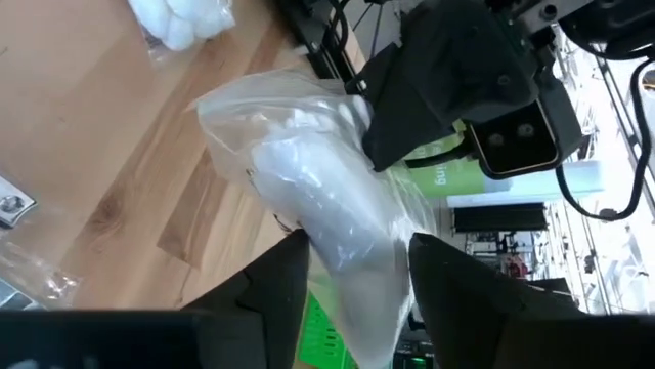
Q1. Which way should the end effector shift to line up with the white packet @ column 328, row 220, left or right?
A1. left

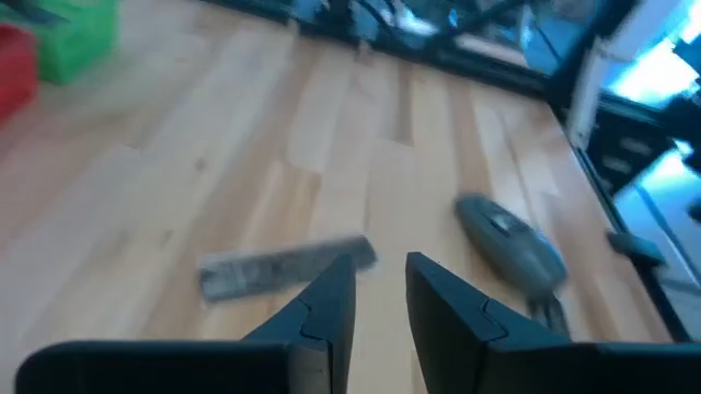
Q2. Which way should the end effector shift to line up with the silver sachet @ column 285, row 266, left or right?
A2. left

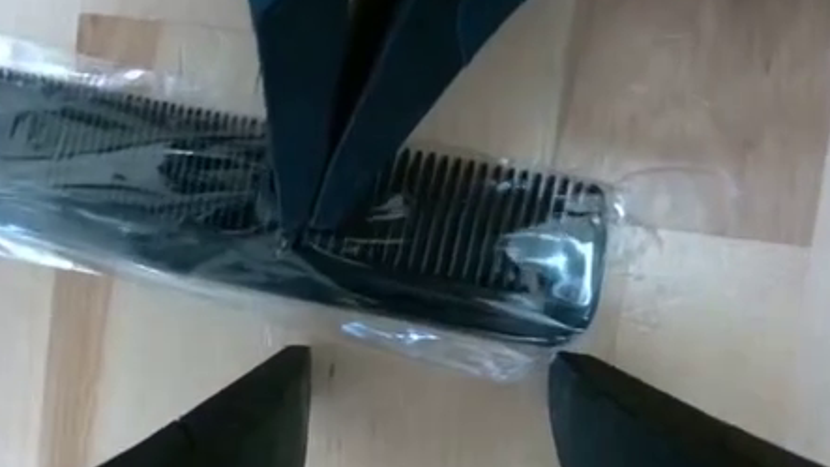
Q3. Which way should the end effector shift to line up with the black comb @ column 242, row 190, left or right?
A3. left

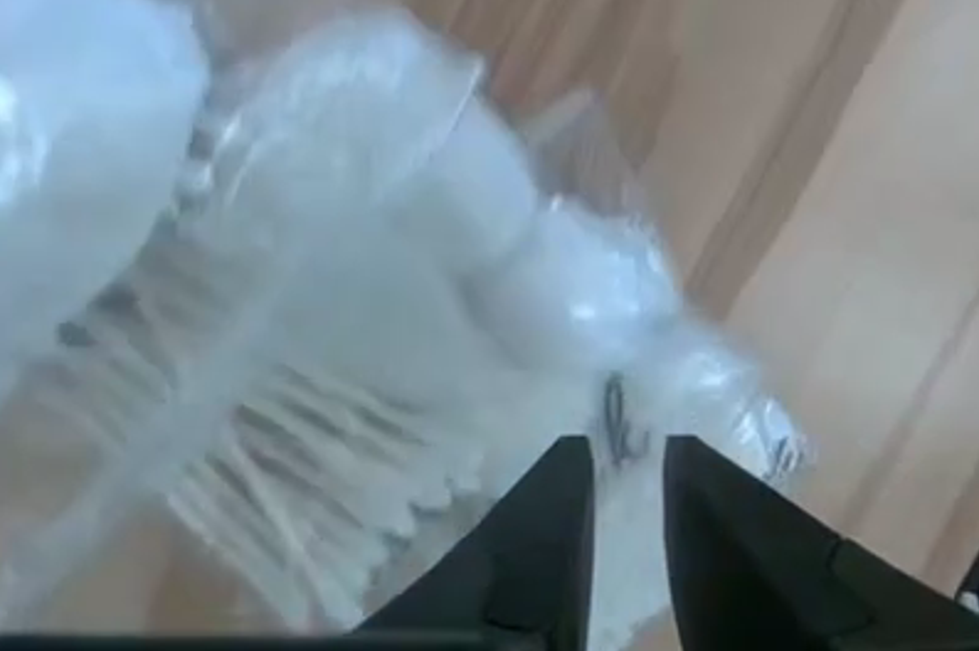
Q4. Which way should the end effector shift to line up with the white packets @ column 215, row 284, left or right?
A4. left

